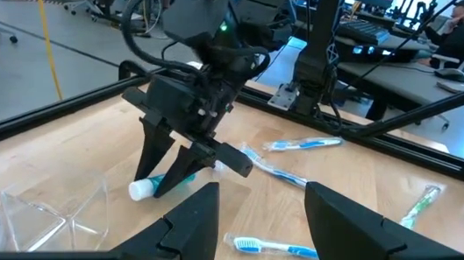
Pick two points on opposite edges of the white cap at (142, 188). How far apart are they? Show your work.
Physical size ≈ 2.8 cm
Edges: (129, 193), (152, 186)
Apparent size = √((152 - 129)² + (193 - 186)²) = 24 px
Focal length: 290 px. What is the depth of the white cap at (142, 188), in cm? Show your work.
Depth = focal length × physical size / apparent size = 290 × 2.8 / 24 = 33.8 cm
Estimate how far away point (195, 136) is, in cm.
32.7
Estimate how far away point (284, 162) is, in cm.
50.2
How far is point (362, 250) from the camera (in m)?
0.07
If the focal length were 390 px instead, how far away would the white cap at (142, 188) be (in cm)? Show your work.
Depth = focal length × physical size / apparent size = 390 × 2.8 / 24 = 45.5 cm
